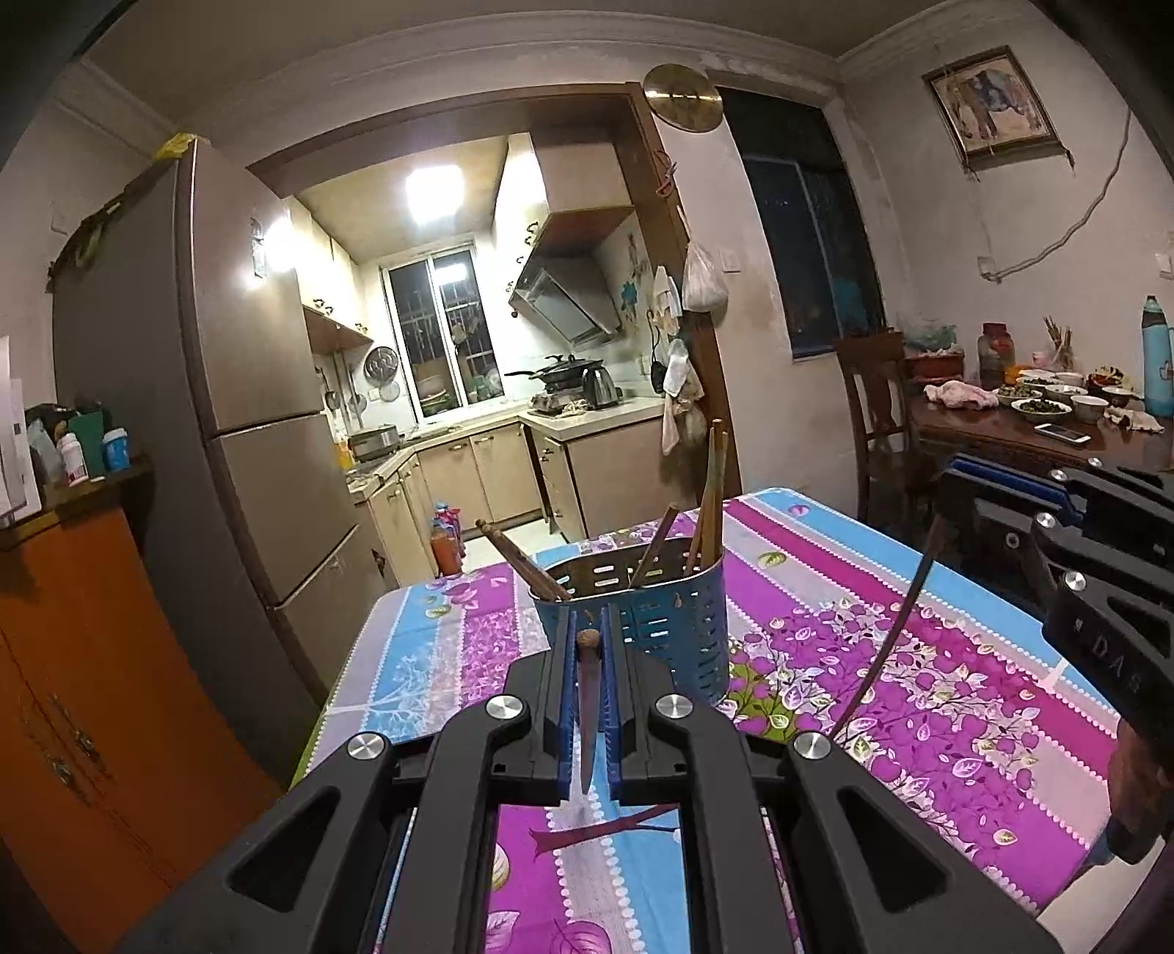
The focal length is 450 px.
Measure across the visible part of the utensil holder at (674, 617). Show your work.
Real span ≈ 15.8 cm
Edge pixels: (554, 564), (727, 632)
Span in pixels = √((727 − 554)² + (632 − 564)²) = 186 px
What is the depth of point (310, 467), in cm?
100.3
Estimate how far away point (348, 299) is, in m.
2.52
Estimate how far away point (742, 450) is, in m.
1.64
